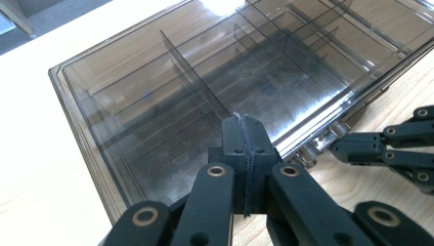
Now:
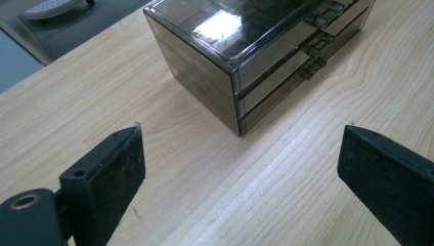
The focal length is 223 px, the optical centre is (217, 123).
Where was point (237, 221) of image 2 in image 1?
out of view
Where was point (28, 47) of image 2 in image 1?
out of view
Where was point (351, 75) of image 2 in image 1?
[342, 173]
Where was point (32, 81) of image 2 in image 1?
out of view
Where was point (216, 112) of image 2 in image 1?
hidden
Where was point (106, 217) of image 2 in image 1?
on the gripper
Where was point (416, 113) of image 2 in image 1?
out of view
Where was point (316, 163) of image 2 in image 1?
out of view
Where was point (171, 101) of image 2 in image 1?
hidden
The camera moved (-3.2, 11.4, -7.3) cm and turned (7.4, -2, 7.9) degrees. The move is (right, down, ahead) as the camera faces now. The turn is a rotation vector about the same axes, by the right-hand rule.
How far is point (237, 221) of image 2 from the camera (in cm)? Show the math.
Match in image 1: out of view, so can't triangulate
Depth by eye ≈ 20.7 cm
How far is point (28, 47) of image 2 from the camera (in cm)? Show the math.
Match in image 1: out of view, so can't triangulate
Depth by eye ≈ 111.3 cm
